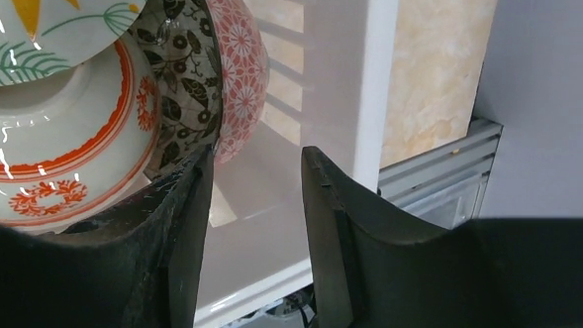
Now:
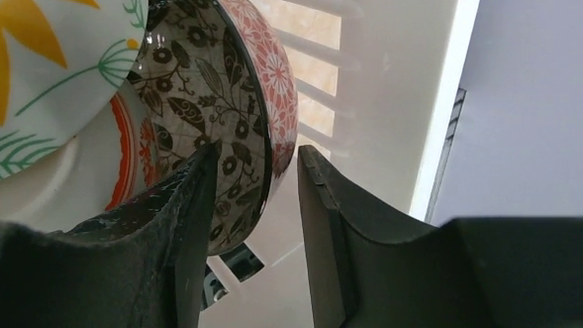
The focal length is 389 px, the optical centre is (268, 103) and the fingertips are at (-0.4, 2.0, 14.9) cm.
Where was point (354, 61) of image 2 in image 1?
[312, 41]
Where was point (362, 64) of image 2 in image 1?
[317, 44]
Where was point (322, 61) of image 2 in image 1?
[293, 44]
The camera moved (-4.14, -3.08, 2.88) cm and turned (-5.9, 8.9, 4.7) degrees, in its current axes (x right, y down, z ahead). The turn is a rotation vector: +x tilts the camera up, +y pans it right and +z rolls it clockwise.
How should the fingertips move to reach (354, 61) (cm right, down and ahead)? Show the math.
In image 1: (312, 41)
Lens distortion: small
With the camera's turn undone = (312, 41) rotated by (5.9, -8.9, -4.7) degrees = (245, -2)
Shift in x = 245 − 354 = -109 px
Pixels from centre = 245 − 268 = -23 px
Depth = (focal length × move right − pixels from centre × move ahead) ÷ shift = (389 × (-4.14) − (-23) × 2.88) ÷ (-109) = (-1610.46 − (-66.24)) ÷ (-109) = -1544.22 ÷ (-109) = 14.2 cm
Right of the camera = (x − centre x) × depth ÷ focal length = (354 − 268) × 14.2 ÷ 389 = 3.1 cm
Down from the camera = (y − centre y) × depth ÷ focal length = (61 − 103) × 14.2 ÷ 389 = -1.5 cm
From the fingertips = (right, down, depth) − fingertips = (3.1, -1.5, 14.2) − (-0.4, 2.0, 14.9) = (3.5, -3.5, -0.7) cm
Between the fingers? no
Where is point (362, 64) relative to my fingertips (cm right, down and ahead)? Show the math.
In image 1: (317, 44)
Lens distortion: small
With the camera's turn undone = (317, 44) rotated by (5.9, -8.9, -4.7) degrees = (250, 1)
Shift in x = 250 − 362 = -112 px
Pixels from centre = 250 − 268 = -18 px
Depth = (focal length × move right − pixels from centre × move ahead) ÷ shift = (389 × (-4.14) − (-18) × 2.88) ÷ (-112) = (-1610.46 − (-51.84)) ÷ (-112) = -1558.62 ÷ (-112) = 13.9 cm
Right of the camera = (x − centre x) × depth ÷ focal length = (362 − 268) × 13.9 ÷ 389 = 3.4 cm
Down from the camera = (y − centre y) × depth ÷ focal length = (64 − 103) × 13.9 ÷ 389 = -1.4 cm
From the fingertips = (right, down, depth) − fingertips = (3.4, -1.4, 13.9) − (-0.4, 2.0, 14.9) = (3.8, -3.4, -1.0) cm
Between the fingers? no
